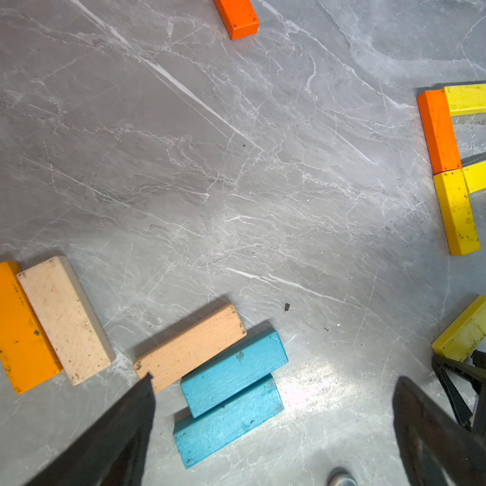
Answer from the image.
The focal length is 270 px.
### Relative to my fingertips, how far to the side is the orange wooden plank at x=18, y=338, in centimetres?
18.7 cm to the left, more or less.

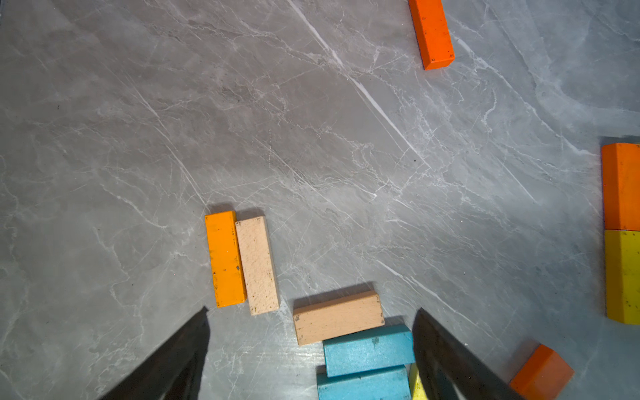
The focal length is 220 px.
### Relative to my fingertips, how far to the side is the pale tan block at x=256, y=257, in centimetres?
5.7 cm to the left, more or less.

